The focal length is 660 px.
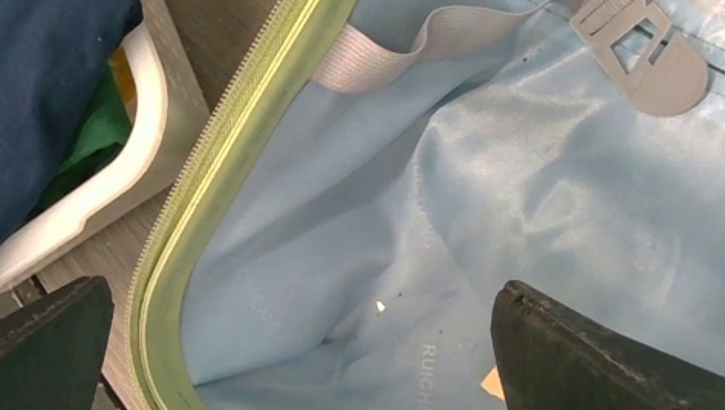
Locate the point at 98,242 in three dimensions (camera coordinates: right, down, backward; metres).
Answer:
(-0.162, 0.023, -0.392)

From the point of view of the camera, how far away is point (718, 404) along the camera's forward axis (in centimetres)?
8.1

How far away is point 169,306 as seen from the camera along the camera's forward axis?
9.33 inches

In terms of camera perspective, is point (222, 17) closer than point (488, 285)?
No

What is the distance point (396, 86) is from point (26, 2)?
14.7 cm

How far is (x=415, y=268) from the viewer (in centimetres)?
31.1

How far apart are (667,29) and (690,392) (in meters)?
0.217

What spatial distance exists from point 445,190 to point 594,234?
6.2 centimetres

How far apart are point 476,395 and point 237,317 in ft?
0.367

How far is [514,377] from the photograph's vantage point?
0.136 meters

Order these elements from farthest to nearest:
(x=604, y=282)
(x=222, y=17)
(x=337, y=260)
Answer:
1. (x=222, y=17)
2. (x=337, y=260)
3. (x=604, y=282)

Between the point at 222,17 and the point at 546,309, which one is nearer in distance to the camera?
the point at 546,309

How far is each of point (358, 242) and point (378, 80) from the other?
86 mm

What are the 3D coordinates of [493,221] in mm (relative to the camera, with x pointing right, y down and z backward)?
(54, 7, -281)

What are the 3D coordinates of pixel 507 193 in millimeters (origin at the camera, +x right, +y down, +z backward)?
(58, -5, -277)

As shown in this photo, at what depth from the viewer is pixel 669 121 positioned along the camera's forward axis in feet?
0.905

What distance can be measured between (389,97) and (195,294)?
0.106m

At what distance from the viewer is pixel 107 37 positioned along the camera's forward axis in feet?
0.789

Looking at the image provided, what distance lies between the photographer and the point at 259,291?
266 mm

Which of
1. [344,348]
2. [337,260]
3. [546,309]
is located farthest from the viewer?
[344,348]

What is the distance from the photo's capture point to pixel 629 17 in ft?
0.892

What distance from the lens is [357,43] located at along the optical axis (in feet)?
0.744

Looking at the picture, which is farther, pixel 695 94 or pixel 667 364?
pixel 695 94
